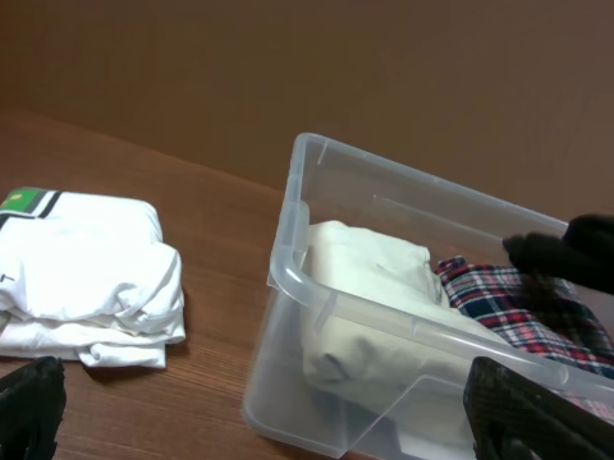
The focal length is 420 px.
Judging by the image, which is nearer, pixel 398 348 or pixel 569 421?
pixel 569 421

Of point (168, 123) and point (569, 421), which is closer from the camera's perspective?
point (569, 421)

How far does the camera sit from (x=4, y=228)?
0.30 meters

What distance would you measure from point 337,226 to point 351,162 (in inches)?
2.80

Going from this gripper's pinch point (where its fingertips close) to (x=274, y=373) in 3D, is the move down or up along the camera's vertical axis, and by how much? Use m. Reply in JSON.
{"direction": "down", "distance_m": 0.051}

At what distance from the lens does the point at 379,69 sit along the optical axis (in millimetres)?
535

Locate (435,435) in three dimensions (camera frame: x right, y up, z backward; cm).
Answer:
(7.9, -12.7, -26.4)

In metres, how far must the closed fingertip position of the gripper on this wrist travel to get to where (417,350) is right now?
0.15

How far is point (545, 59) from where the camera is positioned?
529mm

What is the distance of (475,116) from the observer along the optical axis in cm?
56.6

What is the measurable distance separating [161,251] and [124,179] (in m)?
0.21

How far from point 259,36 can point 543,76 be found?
0.35 metres

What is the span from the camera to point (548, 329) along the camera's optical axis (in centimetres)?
38.2

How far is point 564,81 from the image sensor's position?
54.3 centimetres

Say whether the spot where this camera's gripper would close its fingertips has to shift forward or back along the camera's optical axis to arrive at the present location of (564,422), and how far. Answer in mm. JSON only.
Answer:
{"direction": "back", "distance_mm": 25}

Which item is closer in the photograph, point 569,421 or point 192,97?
point 569,421

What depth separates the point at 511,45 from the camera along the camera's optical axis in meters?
0.52

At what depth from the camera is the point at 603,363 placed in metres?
0.37

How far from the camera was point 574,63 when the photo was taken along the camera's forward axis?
53.2 cm

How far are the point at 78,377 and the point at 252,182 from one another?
0.40m

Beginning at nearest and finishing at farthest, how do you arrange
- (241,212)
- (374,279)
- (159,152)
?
1. (374,279)
2. (241,212)
3. (159,152)

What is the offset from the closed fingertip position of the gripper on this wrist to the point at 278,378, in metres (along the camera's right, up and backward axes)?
(-0.008, -0.055, -0.151)

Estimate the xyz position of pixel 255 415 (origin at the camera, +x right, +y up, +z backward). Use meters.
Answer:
(-0.034, -0.121, -0.268)

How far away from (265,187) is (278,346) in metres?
0.40

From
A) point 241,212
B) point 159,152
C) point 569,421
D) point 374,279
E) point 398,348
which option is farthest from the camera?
point 159,152

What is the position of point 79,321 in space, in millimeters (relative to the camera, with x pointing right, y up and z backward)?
(-155, -62, -269)

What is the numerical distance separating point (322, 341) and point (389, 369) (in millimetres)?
40
